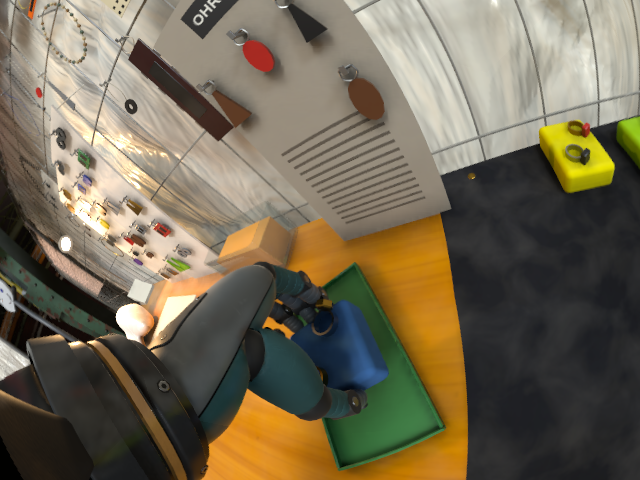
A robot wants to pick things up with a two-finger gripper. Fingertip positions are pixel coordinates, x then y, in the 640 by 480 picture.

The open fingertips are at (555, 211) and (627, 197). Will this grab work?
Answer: No

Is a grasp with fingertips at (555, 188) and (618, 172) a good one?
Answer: Yes

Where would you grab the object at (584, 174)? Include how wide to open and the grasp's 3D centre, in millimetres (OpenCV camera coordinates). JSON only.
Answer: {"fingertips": [[553, 187], [619, 172]], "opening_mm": 89, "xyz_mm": [258, -58, 130]}

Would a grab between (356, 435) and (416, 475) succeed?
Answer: No

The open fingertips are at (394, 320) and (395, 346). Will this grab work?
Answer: No

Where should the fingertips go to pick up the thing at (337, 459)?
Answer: [[383, 341], [406, 325]]

